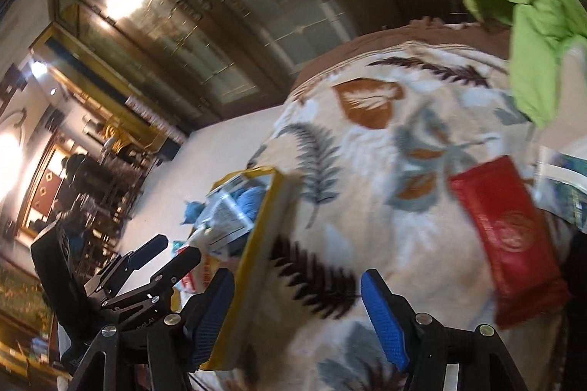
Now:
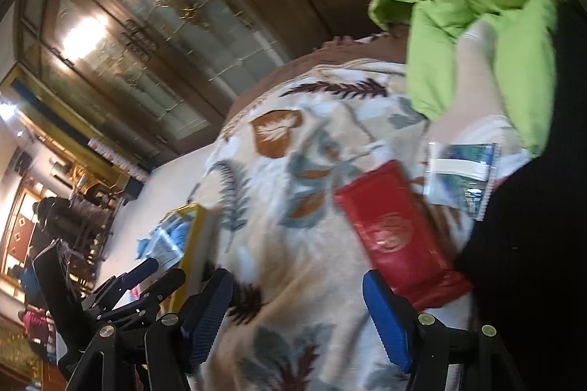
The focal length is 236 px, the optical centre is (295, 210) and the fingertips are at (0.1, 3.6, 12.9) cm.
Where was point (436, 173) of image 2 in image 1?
[547, 178]
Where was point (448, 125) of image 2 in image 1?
[557, 134]
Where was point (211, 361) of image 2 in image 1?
[277, 359]
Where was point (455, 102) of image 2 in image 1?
[562, 112]
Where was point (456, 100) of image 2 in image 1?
[562, 110]
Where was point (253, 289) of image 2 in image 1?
[345, 276]
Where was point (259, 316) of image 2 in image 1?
[354, 309]
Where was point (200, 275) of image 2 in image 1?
[269, 252]
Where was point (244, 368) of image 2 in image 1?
[324, 369]
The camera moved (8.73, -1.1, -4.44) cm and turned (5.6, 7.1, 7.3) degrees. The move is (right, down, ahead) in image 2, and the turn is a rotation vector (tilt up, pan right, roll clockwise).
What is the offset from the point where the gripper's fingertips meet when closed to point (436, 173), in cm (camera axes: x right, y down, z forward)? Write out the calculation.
Match in image 1: (547, 178)
Lens distortion: too large to triangulate
Depth by eye ≈ 20.5 cm
Right of the camera ≈ 14.1 cm
Down from the camera ≈ -3.8 cm
Offset = (right, down, depth) - fingertips = (14.1, -3.8, 20.5) - (0.1, 3.6, 12.9) = (14.0, -7.4, 7.6) cm
Between the fingers? no
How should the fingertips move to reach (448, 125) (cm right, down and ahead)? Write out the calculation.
Match in image 1: (557, 134)
Lens distortion: too large to triangulate
Depth by eye ≈ 20.4 cm
Right of the camera ≈ 16.6 cm
Down from the camera ≈ -9.2 cm
Offset = (right, down, depth) - fingertips = (16.6, -9.2, 20.4) - (0.1, 3.6, 12.9) = (16.5, -12.8, 7.5) cm
Between the fingers? no
